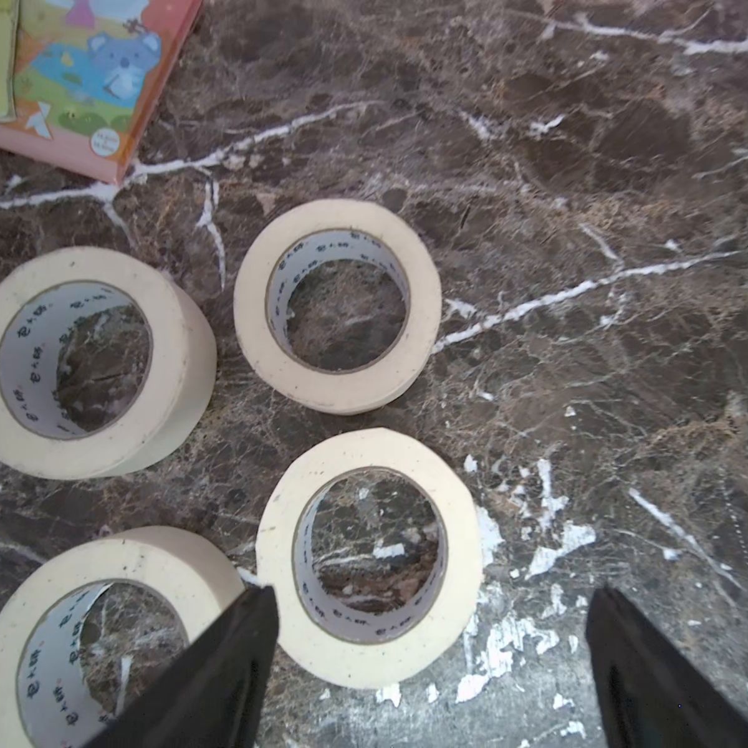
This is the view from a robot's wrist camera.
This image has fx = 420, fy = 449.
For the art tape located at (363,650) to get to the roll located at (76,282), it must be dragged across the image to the left.
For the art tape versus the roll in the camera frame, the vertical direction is down.
